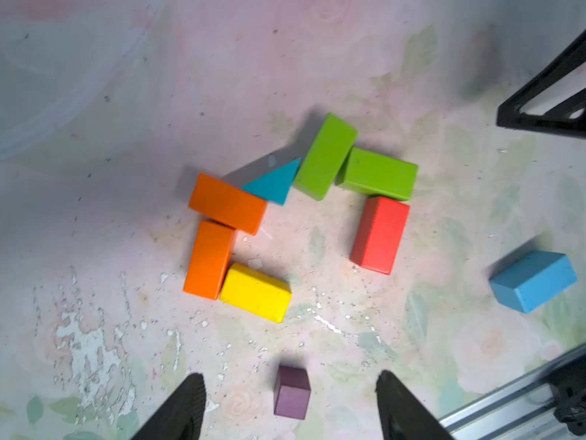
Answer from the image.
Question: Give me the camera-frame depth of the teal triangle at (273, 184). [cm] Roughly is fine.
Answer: 20

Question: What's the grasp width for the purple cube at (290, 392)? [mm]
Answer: 32

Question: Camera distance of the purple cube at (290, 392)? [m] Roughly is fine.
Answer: 0.22

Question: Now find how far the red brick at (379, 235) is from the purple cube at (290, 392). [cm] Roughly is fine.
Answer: 15

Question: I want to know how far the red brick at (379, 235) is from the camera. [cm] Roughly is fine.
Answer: 21

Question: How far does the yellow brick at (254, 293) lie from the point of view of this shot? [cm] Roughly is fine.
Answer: 21

